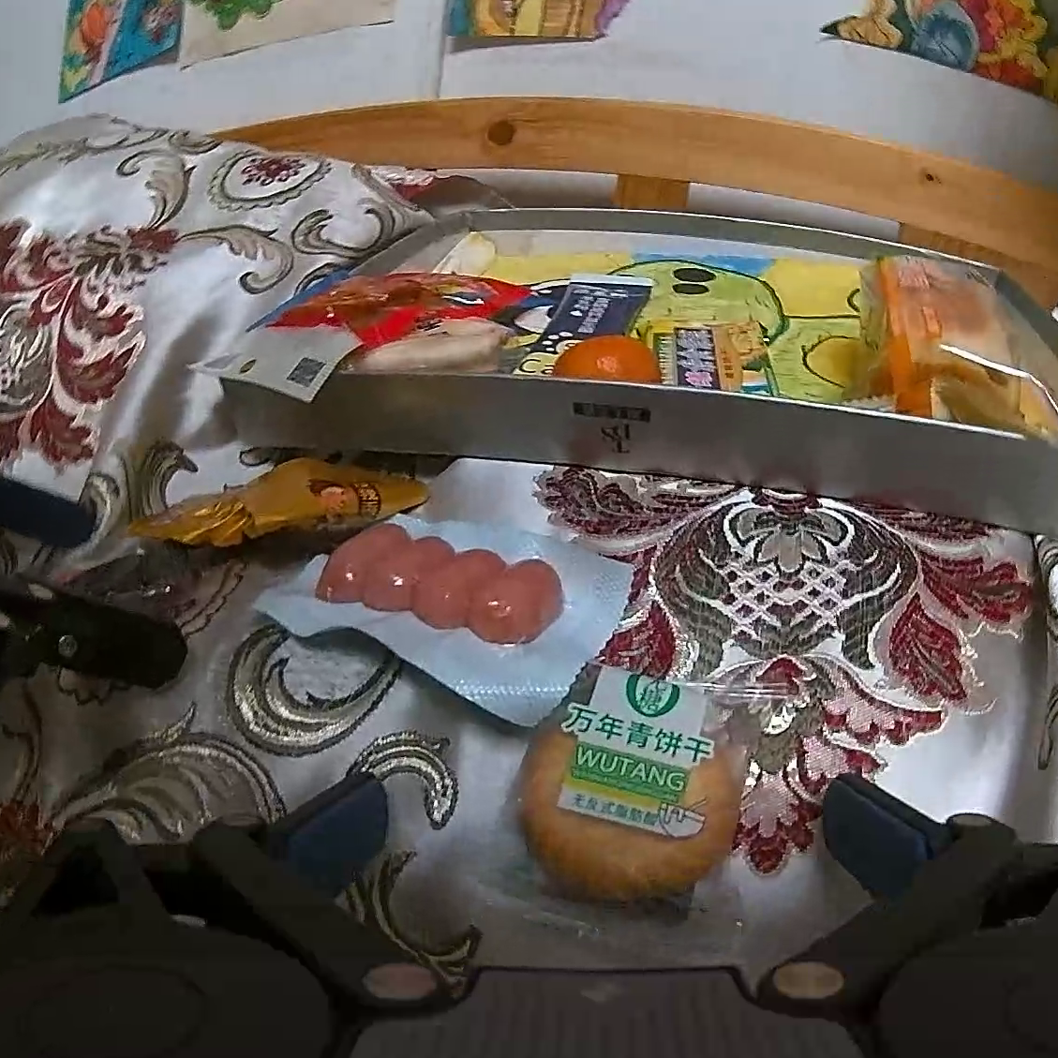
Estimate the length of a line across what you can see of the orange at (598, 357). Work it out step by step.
Actual span ≈ 3.2 cm
Edge pixels: (559, 355), (656, 360)
Apparent span = √((656 − 559)² + (360 − 355)²) = 97 px
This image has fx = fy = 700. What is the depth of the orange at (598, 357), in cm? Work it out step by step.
Depth = focal length × actual span / apparent span = 700 × 3.2 / 97 = 23.1 cm
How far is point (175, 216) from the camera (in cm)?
29.0
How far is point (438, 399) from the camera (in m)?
0.221
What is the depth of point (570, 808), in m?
0.145
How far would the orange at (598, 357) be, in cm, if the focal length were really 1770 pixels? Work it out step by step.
Depth = focal length × actual span / apparent span = 1770 × 3.2 / 97 = 58.4 cm
